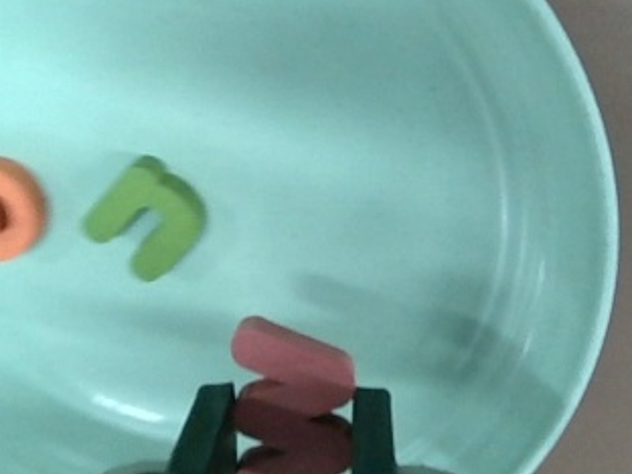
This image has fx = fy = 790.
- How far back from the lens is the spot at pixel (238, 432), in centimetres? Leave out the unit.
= 16.3
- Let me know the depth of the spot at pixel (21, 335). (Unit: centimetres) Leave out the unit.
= 20.8
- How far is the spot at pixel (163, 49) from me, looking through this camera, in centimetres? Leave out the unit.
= 17.4
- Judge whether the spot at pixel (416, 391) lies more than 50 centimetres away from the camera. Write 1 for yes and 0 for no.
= 0
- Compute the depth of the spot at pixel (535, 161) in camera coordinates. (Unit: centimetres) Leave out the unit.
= 16.6
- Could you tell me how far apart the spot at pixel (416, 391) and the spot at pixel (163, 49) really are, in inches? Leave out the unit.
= 4.0
